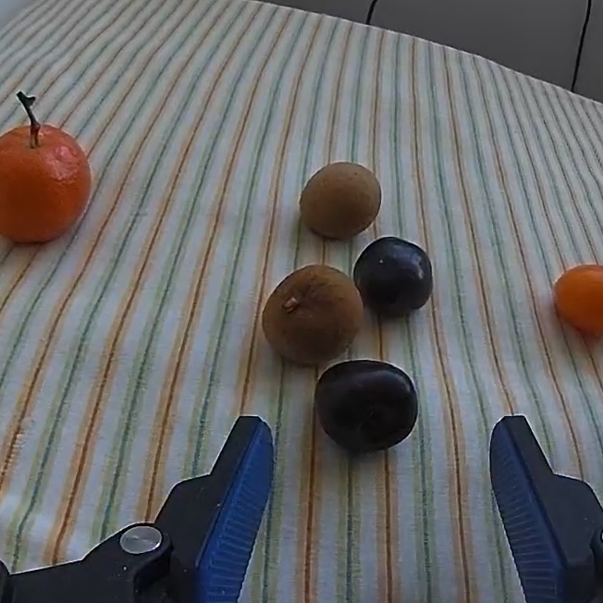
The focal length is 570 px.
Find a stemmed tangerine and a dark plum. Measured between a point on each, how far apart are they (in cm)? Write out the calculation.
Stemmed tangerine: at (34, 183), depth ≈ 13.9 cm
Dark plum: at (365, 404), depth ≈ 12.7 cm
Gap across the image ≈ 11.1 cm
Depth gap = 13.9 - 12.7 = 1.2 cm
Distance = sqrt(gap across the image^2 + depth gap^2) = sqrt(11.1^2 + 1.2^2) = 11.2 cm
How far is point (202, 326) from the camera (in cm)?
14.9
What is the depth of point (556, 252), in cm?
21.6
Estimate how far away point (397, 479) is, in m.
0.13
